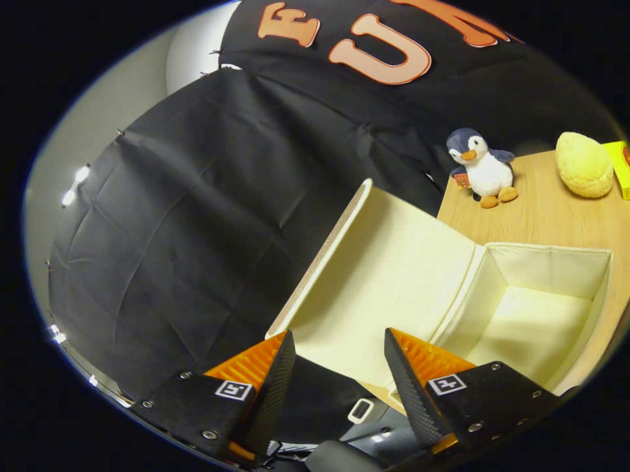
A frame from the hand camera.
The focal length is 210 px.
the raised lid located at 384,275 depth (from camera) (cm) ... 20
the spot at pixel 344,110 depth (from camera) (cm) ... 79
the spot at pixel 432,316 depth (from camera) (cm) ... 20
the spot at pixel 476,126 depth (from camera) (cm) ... 47
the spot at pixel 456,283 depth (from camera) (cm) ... 21
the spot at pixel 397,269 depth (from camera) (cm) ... 20
